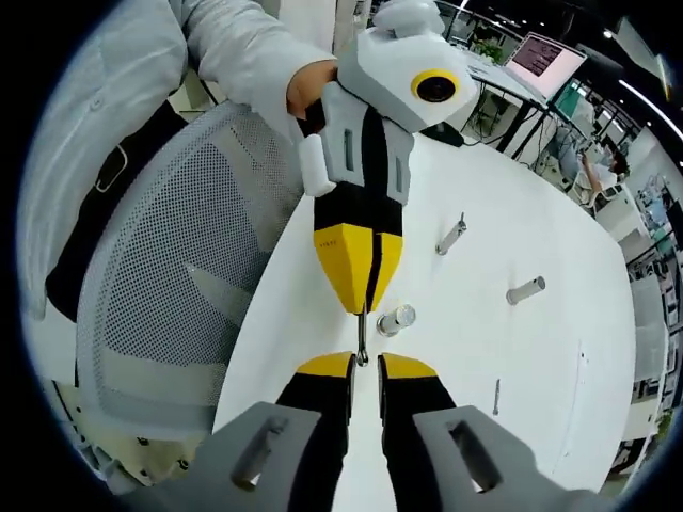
[request] Which is closest to the camera between pixel (507, 274) and pixel (356, 188)?
[reply] From the camera's viewpoint, the closer of pixel (507, 274) and pixel (356, 188) is pixel (356, 188).
[request] depth from camera for pixel (421, 294)
I need it in centimeters. A rough figure will do.
[reply] The distance from the camera to pixel (421, 294) is 26 cm.
[request] From where the camera sits, does pixel (380, 270) lie nearer than pixel (188, 307)? (yes/no)
[reply] yes
[request] What distance is pixel (544, 237) from the camera at? I need it in centimeters. A rough figure will do.
[reply] The camera's distance to pixel (544, 237) comes out to 35 cm.
[request] Distance of pixel (358, 427) from the lens? I need it in centimeters. A rough figure will do.
[reply] The estimated depth of pixel (358, 427) from the camera is 19 cm.
[request] In three-dimensional space, how far apart are pixel (358, 427) and pixel (544, 237)? I need it in centimeters. A rough figure will do.
[reply] Between pixel (358, 427) and pixel (544, 237), the distance is 48 cm.
[request] Not the pixel distance, the real one: how far is pixel (380, 270) from pixel (188, 307)? I need it in centimeters. A rough figure will do.
[reply] In the real scene, pixel (380, 270) and pixel (188, 307) are separated by 22 cm, point to point.
[request] I need the actual distance from pixel (507, 274) to pixel (356, 188), not the on-screen one. I need it in centimeters. A rough figure will do.
[reply] The actual distance between pixel (507, 274) and pixel (356, 188) is close to 30 cm.
